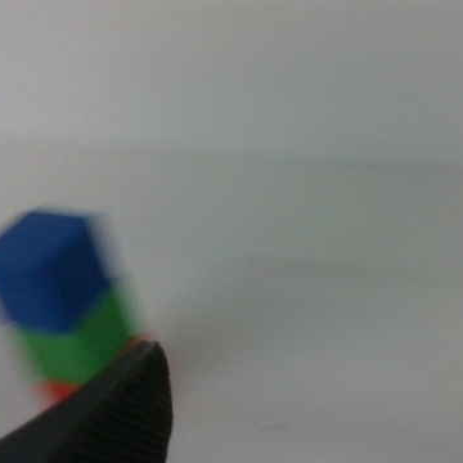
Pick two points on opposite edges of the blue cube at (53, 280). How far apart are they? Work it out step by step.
Physical size: about 7.2 cm
Edges: (21, 217), (77, 325)
Size in pixels = sqrt((77 - 21)^2 + (325 - 217)^2) = 122 px
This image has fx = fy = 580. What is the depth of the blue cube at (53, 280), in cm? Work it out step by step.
Depth = focal length * physical size / size in pixels = 580 * 7.2 / 122 = 34.2 cm
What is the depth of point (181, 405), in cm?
39.5
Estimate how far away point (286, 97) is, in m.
0.608
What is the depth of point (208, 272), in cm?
50.5
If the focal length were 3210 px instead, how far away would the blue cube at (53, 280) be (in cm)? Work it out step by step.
Depth = focal length * physical size / size in pixels = 3210 * 7.2 / 122 = 189.4 cm
